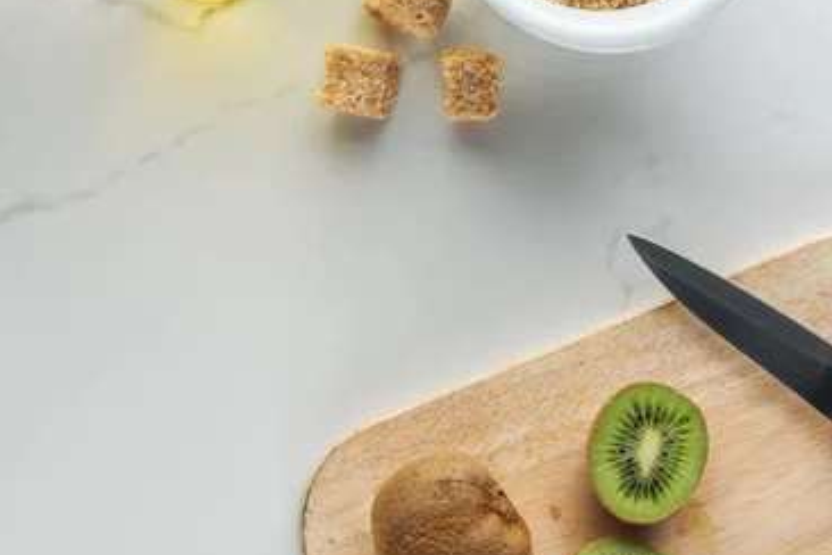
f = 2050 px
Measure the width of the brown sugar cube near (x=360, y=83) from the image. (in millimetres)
about 22 mm
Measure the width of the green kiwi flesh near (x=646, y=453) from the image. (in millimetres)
about 38 mm
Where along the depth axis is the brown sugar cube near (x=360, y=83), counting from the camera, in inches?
about 26.2 in
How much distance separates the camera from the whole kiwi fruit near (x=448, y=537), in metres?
about 0.633 m
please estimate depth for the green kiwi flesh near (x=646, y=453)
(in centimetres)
about 66.2 cm
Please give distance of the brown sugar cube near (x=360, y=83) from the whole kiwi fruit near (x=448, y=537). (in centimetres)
about 15.0 cm
